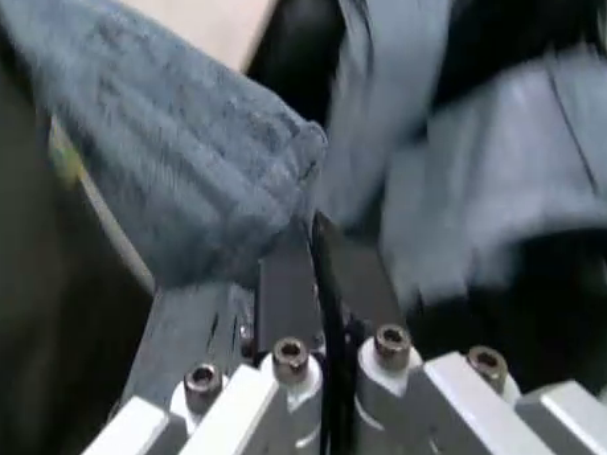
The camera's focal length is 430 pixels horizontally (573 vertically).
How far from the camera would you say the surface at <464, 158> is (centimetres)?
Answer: 23.2 cm
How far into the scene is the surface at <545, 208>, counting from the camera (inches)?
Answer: 7.9 in
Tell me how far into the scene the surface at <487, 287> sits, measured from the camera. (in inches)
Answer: 8.5 in
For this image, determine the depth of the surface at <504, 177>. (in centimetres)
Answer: 21.6 cm
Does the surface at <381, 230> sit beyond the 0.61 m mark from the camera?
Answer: no
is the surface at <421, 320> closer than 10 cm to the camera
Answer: no
